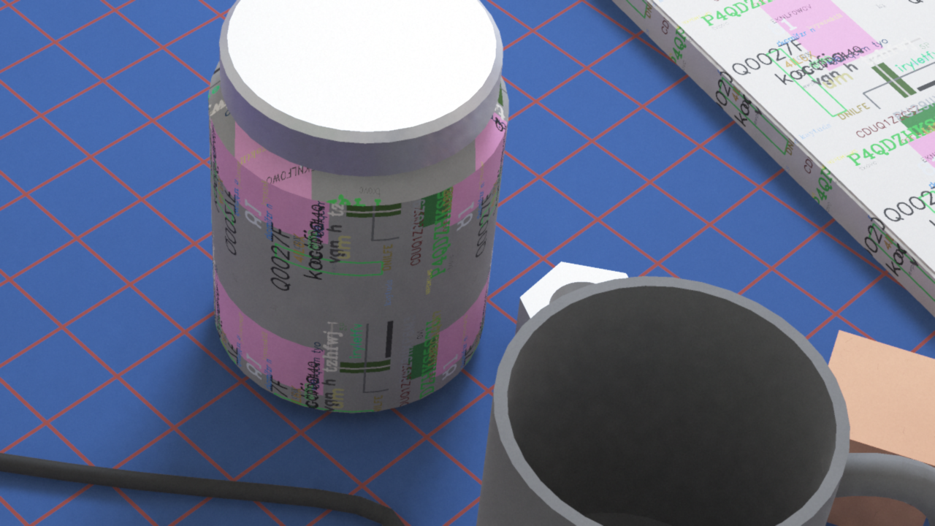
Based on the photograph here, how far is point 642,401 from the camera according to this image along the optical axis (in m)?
0.51

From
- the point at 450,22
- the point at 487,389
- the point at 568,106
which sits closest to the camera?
the point at 450,22

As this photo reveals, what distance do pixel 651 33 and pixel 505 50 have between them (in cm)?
4.9

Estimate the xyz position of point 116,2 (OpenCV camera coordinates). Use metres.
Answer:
(-0.114, -0.085, 0.668)

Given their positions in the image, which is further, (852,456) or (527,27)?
(527,27)

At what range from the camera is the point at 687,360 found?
1.612ft

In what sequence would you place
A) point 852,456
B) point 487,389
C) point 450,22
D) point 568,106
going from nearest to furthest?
point 852,456 → point 450,22 → point 487,389 → point 568,106

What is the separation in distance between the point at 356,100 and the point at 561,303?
7.1 cm

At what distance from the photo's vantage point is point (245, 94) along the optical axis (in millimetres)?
491

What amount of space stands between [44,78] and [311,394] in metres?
0.16

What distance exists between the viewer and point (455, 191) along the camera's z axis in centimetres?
50.3

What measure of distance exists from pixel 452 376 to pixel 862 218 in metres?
0.14

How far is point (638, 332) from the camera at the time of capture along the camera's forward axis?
486 mm

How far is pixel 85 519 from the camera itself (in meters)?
0.53

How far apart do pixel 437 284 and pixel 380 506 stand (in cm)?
6.0

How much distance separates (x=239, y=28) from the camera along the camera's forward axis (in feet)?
1.66

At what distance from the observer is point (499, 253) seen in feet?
1.98

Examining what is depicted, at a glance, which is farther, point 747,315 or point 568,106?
point 568,106

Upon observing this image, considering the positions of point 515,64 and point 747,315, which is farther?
point 515,64

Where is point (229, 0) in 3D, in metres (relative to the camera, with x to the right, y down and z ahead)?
(-0.078, -0.086, 0.673)

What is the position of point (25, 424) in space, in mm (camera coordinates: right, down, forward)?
(-118, 43, 550)

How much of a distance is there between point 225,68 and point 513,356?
105 mm

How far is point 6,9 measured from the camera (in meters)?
0.66
